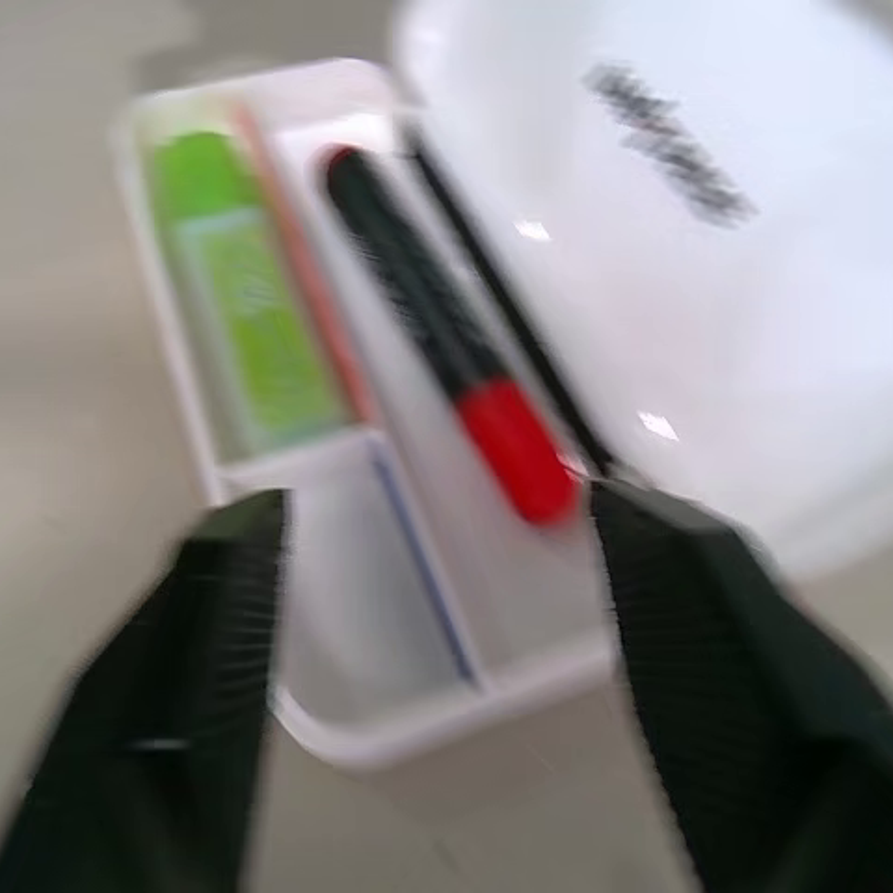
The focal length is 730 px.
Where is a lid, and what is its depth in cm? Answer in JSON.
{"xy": [730, 190], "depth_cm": 15.1}
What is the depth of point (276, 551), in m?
0.10
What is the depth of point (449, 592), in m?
0.15
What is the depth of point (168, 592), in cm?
7.4
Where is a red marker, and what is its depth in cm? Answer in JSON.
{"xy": [510, 436], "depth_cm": 16.9}
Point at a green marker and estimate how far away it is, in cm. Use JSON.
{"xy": [283, 400], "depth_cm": 17.2}
